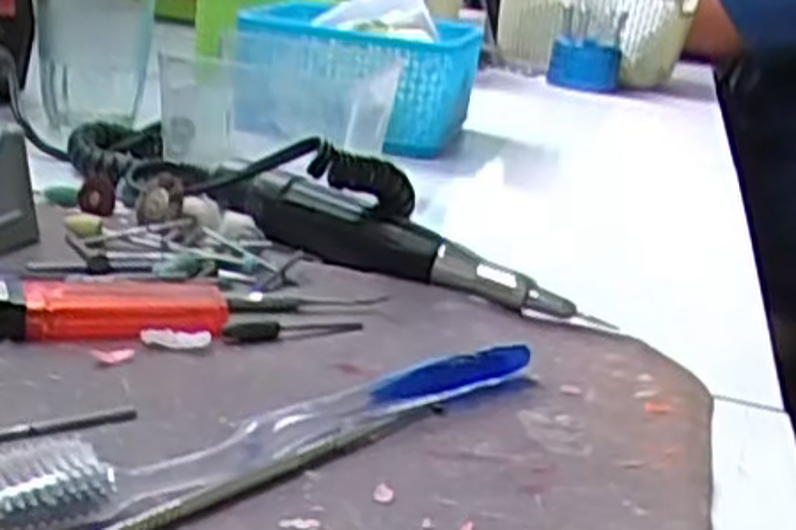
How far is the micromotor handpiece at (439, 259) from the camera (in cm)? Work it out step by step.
Endpoints: (218, 197), (614, 328)
True size ~ 15.8 cm
Size in pixels = sqrt((614 - 218)**2 + (328 - 197)**2) = 417 px
Focal length ~ 1110 px
Depth = focal length * true size / size in pixels = 1110 * 15.8 / 417 = 42.1 cm
